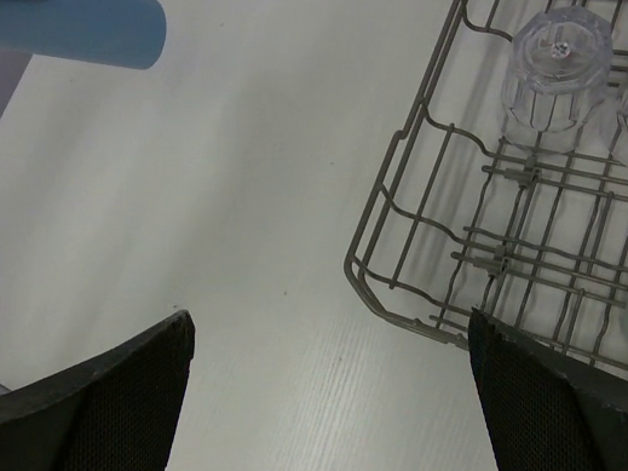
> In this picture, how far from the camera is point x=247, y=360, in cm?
Roughly 44.5 cm
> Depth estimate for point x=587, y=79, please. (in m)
Roughly 0.315 m
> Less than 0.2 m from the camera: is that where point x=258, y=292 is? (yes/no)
No
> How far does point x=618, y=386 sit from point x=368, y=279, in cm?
Roughly 34.2 cm
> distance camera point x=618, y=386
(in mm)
Roughly 83 mm
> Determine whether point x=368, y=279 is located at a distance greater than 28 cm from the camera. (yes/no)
Yes
